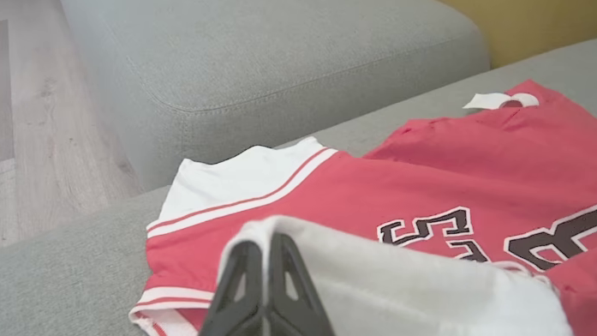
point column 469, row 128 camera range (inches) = 12.7
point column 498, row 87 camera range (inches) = 18.7
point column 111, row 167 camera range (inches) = 37.9
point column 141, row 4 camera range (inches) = 29.1
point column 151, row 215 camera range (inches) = 12.3
